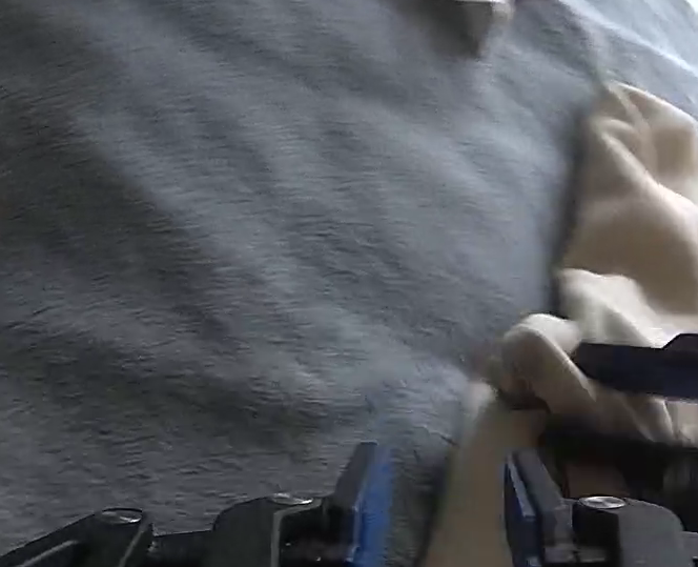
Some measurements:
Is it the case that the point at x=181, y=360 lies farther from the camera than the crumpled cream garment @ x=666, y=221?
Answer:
nope
